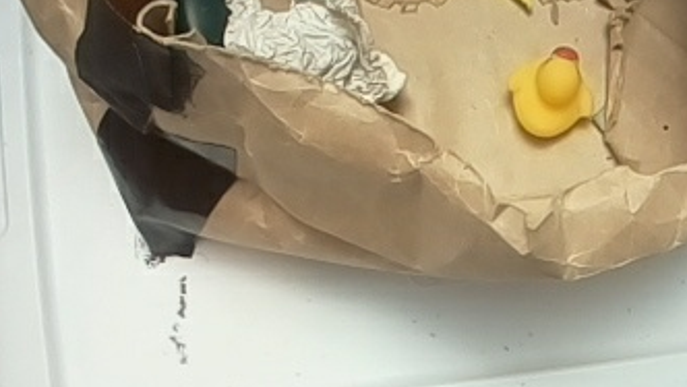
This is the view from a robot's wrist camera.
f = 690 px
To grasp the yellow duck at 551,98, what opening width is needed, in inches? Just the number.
1.1
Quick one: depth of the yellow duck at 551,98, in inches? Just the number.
10.6
